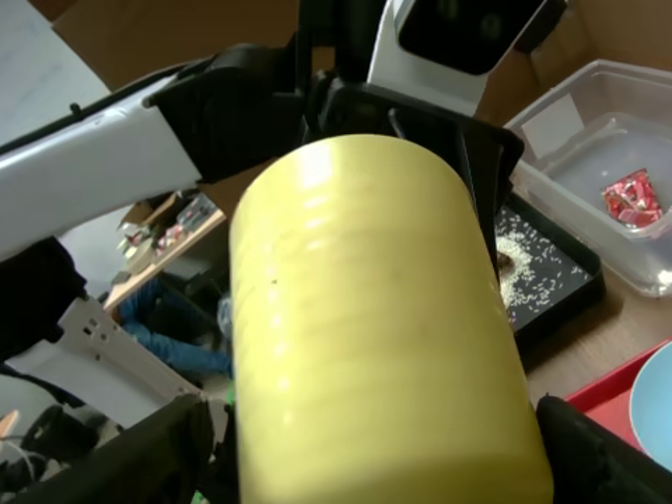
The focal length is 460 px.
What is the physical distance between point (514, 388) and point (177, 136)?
23.1 centimetres

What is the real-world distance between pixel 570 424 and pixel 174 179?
0.251 m

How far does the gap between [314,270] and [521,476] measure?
0.050m

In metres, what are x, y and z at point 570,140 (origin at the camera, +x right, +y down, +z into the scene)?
(0.346, -0.164, 0.643)

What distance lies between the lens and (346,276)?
85mm

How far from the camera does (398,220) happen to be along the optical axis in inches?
3.51

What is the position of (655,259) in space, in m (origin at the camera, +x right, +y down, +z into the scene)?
(0.299, 0.007, 0.400)

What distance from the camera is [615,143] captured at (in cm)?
60.1

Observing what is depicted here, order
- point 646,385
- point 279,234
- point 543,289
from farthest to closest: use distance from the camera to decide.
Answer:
point 543,289, point 646,385, point 279,234

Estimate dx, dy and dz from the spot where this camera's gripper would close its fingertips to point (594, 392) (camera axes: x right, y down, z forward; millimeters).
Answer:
(232, 96, 307)

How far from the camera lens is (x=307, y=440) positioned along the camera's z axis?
0.243 ft

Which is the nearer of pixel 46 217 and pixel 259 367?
pixel 259 367

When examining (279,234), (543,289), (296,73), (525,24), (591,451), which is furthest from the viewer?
(543,289)

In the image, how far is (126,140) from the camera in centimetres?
26.2

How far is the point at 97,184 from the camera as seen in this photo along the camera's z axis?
28.1 cm

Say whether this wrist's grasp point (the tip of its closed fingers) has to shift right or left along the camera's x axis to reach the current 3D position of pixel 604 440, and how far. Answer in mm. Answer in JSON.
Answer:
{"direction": "right", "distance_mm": 35}

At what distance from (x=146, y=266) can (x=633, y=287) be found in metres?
2.507

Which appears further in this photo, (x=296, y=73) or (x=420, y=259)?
(x=296, y=73)

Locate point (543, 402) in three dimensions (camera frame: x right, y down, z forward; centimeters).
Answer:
(4.2, 3.0, 8.9)

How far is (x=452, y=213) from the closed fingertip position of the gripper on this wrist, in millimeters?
47

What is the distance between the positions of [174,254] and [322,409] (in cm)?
246.2

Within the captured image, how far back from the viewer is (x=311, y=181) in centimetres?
9.5

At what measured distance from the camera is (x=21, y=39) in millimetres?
2549

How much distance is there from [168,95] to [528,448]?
0.778 feet

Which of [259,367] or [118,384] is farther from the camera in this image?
[118,384]

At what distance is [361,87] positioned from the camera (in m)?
0.171

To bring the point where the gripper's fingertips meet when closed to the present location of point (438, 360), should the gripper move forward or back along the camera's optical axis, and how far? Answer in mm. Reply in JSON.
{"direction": "back", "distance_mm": 17}
